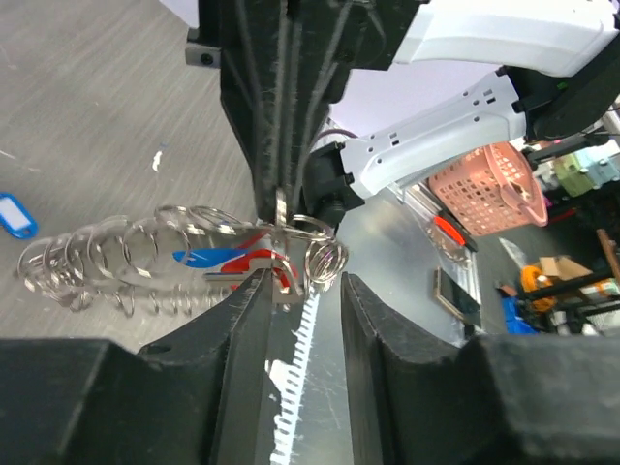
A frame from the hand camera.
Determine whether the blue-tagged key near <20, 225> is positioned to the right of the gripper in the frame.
No.
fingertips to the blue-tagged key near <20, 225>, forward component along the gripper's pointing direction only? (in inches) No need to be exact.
6
